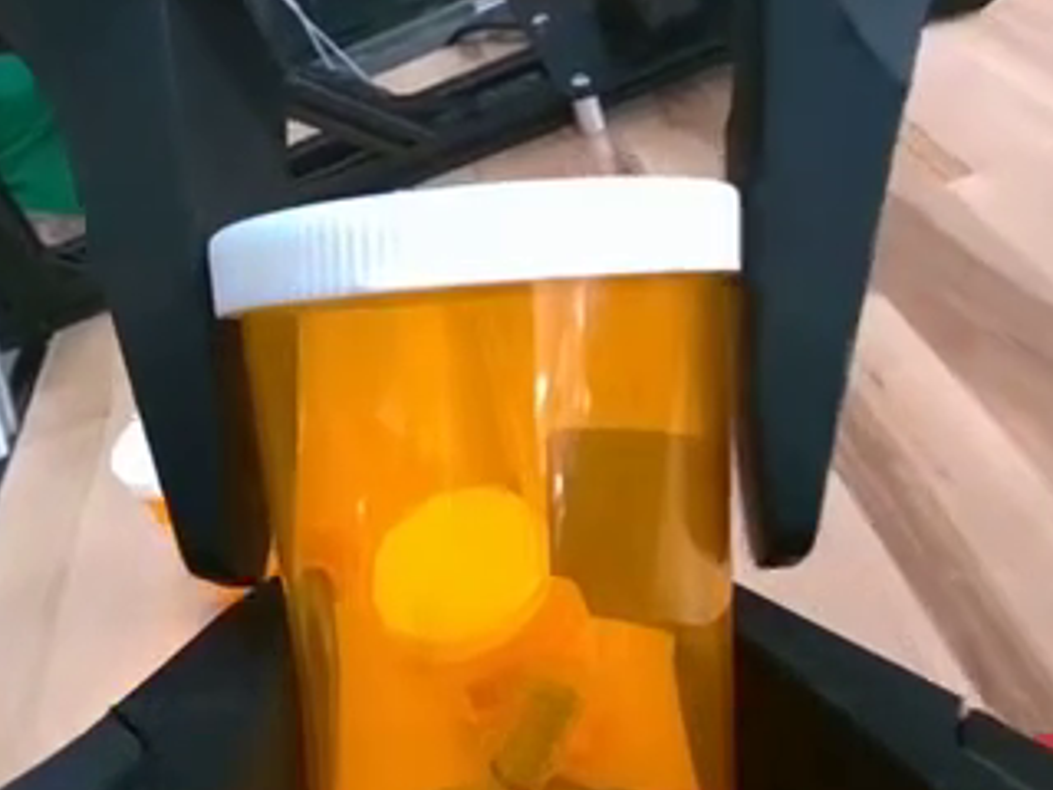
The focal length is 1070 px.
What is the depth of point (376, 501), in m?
0.079
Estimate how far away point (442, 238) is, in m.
0.074
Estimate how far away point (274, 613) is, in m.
0.094
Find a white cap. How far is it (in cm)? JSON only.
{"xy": [587, 228], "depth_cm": 7.4}
